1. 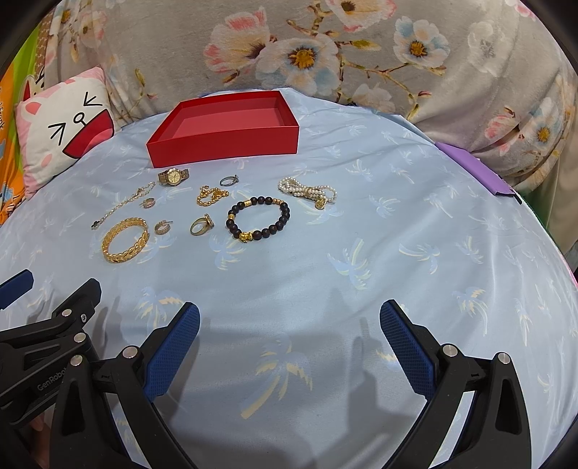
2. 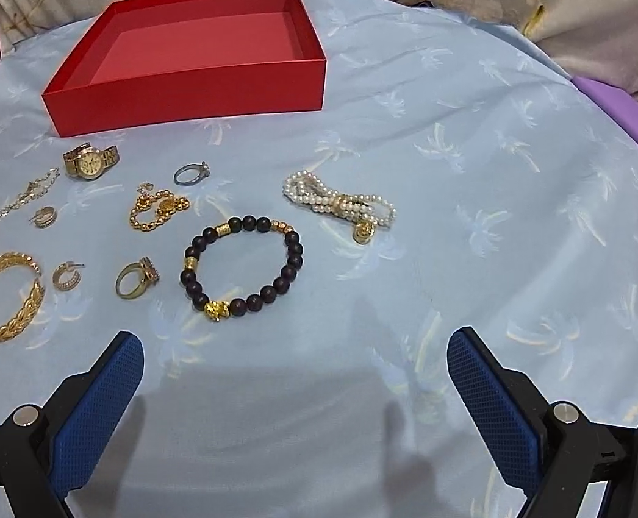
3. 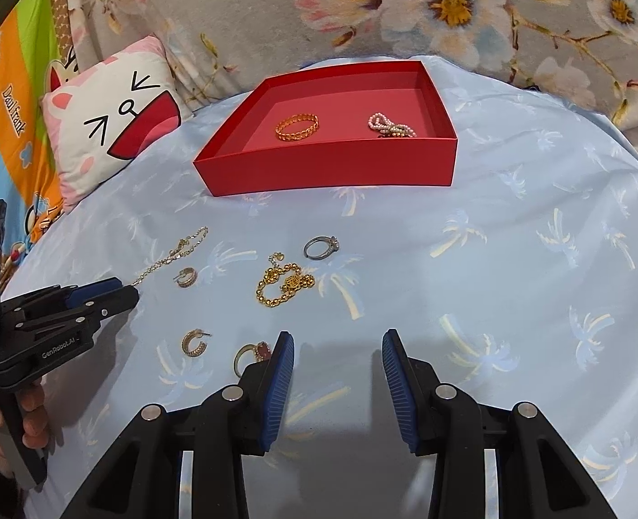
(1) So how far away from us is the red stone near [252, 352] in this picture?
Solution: About 149 mm.
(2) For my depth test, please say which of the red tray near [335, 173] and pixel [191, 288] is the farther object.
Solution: The red tray near [335, 173].
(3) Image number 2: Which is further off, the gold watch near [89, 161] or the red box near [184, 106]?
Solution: The red box.
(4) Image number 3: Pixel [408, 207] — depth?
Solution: About 210 mm.
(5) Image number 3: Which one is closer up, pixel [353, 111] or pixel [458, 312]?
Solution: Pixel [458, 312].
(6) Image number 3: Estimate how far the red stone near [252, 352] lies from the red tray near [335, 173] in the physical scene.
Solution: About 160 mm.
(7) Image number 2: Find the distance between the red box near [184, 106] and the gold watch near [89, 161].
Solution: About 91 mm.
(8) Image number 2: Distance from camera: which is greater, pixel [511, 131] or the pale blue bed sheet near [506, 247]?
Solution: Pixel [511, 131].
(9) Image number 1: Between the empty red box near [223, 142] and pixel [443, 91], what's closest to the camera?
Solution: The empty red box near [223, 142].
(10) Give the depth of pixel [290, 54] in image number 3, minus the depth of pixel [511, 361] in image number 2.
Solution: 278 mm.
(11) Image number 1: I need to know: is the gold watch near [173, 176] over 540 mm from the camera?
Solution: No.
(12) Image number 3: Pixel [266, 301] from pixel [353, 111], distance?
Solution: About 283 mm.
